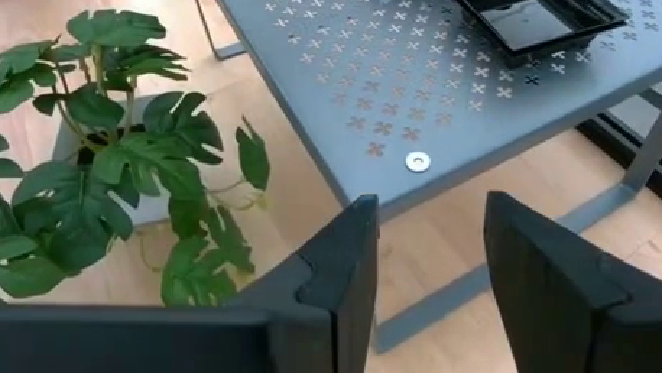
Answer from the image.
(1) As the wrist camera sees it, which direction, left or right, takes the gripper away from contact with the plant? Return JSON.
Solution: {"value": "right"}
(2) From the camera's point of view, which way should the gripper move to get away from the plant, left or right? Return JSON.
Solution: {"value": "right"}
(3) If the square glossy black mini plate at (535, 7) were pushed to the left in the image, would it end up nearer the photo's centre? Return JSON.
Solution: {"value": "yes"}
